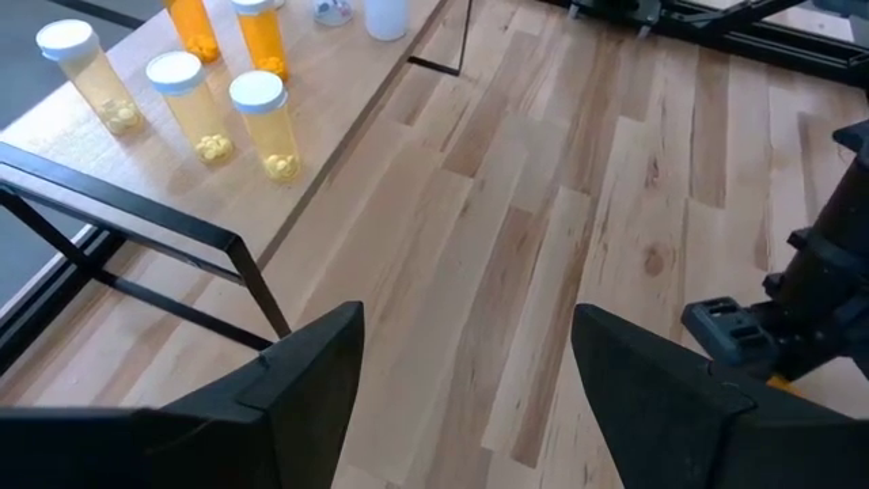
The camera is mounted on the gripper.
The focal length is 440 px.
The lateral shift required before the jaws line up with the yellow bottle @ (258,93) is 10.0 cm left.
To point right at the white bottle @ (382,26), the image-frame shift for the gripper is up.
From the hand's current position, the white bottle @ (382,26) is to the left.
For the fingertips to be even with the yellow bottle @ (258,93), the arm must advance 13.5 cm.
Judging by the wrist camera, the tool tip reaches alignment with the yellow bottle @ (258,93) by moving up.
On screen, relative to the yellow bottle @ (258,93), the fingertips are lower.
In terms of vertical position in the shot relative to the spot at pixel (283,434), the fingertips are further up.
